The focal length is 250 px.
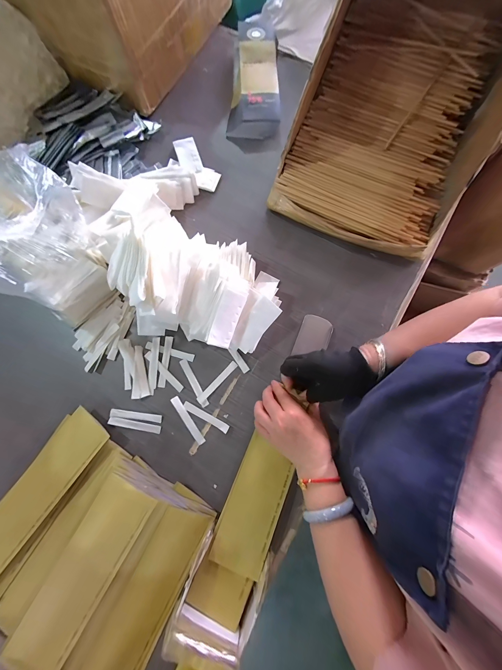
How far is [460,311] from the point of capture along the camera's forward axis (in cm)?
32.4

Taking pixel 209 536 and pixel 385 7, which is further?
pixel 385 7

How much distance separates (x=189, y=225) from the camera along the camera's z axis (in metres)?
0.506

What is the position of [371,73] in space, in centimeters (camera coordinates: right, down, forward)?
(22.9, -49.8, 47.3)

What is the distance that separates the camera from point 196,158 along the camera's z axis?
52.2 cm

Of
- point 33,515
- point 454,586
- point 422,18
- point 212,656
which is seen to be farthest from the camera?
point 422,18

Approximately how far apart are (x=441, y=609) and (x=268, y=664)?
150.2 centimetres

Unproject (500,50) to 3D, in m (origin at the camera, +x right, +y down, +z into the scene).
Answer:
(0.442, -0.503, 0.439)

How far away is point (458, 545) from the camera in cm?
17.3

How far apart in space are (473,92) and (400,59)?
0.148 m

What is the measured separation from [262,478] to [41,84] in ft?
2.937

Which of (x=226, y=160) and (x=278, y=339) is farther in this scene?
(x=226, y=160)

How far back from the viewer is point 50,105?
0.504 meters

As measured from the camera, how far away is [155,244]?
367 mm

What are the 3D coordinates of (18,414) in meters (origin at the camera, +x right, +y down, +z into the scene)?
(-0.426, 0.146, 0.455)

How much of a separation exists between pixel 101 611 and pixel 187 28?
3.450ft

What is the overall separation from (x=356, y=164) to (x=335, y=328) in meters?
0.314

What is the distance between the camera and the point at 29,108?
0.516 m

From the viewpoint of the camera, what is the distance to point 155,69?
50.6 centimetres

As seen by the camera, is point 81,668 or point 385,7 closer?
point 81,668

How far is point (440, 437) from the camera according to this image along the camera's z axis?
21.2 centimetres

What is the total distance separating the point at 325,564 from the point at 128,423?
1.151 ft

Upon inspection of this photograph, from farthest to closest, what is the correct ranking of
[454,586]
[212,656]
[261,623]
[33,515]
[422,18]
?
[261,623] > [422,18] > [33,515] > [212,656] > [454,586]
